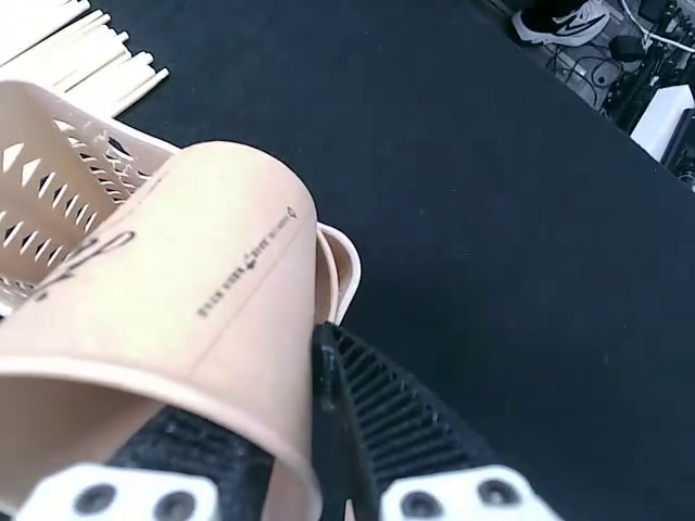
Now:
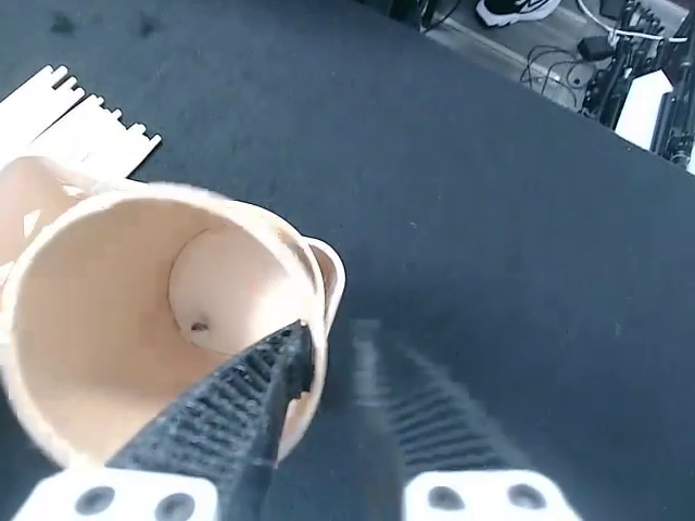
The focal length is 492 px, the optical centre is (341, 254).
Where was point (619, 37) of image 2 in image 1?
[652, 41]
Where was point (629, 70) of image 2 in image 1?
[655, 77]
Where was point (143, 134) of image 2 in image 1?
[149, 65]
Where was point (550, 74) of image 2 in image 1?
[576, 67]
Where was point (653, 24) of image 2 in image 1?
[688, 34]
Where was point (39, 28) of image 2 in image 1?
out of view
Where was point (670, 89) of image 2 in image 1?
[692, 106]
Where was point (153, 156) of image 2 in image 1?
[156, 93]
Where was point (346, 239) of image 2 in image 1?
[350, 218]
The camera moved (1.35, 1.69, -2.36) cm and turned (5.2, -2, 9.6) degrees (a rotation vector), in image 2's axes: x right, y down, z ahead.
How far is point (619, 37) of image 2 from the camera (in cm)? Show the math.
In image 1: (652, 41)
Lens distortion: small
With the camera's turn undone = (652, 41) rotated by (-5.2, 2, -9.6) degrees = (628, 39)
Shift in x = 628 − 619 = 9 px, too small to triangulate
Estimated depth ≈ 138.8 cm
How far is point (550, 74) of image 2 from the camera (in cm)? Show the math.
In image 1: (576, 67)
Lens distortion: small
With the camera's turn undone = (576, 67) rotated by (-5.2, 2, -9.6) degrees = (559, 77)
Shift in x = 559 − 550 = 9 px, too small to triangulate
Estimated depth ≈ 138.2 cm
